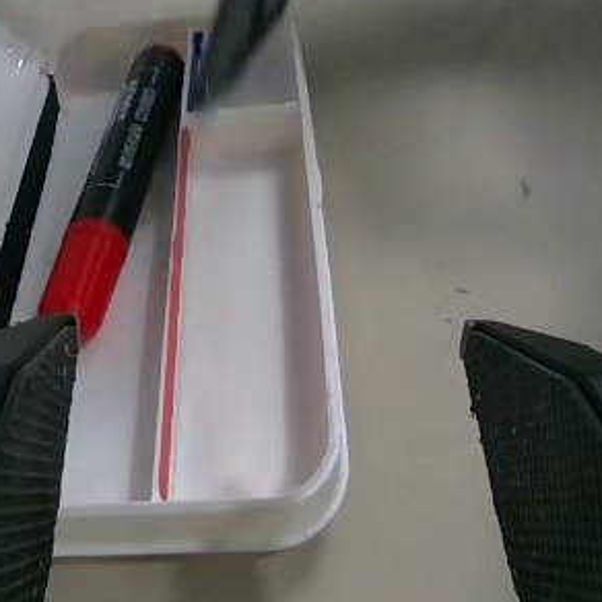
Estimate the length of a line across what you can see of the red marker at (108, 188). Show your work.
Physical size ~ 1.6 cm
Edge pixels: (88, 181), (142, 201)
Apparent size = sqrt((142 - 88)**2 + (201 - 181)**2) = 58 px
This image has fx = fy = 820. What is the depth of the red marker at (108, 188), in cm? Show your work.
Depth = focal length * physical size / apparent size = 820 * 1.6 / 58 = 22.6 cm
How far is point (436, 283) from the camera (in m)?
0.212
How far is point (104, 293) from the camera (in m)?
0.207
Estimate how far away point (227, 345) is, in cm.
20.4
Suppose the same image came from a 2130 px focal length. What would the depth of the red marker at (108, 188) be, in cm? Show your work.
Depth = focal length * physical size / apparent size = 2130 * 1.6 / 58 = 58.8 cm
